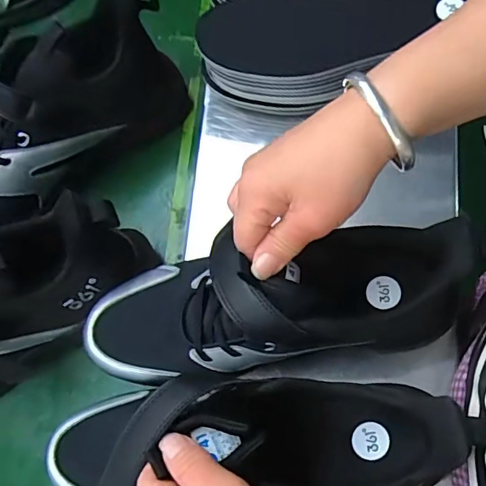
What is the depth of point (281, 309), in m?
0.29
